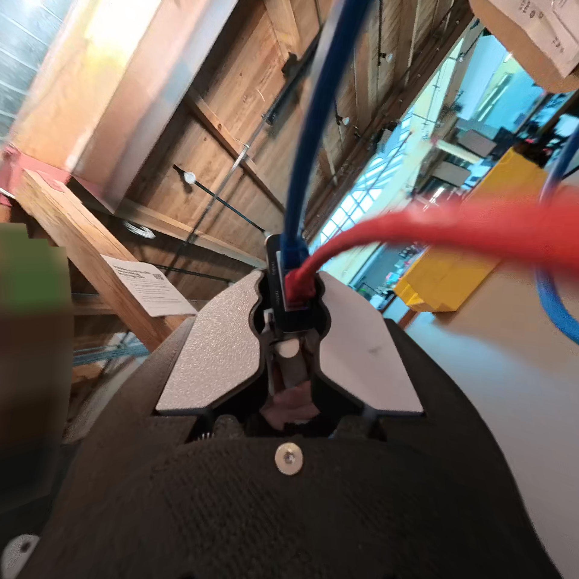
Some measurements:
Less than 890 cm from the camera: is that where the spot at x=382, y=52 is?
yes
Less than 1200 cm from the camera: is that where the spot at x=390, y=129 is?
yes
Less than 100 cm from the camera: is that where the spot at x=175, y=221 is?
no
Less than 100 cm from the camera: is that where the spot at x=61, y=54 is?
no
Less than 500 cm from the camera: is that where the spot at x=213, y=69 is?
yes
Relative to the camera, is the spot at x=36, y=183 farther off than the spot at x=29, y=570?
yes
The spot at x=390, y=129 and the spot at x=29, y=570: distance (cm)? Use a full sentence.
Measured point to point, the spot at x=390, y=129 and the spot at x=29, y=570 are 607 cm apart.
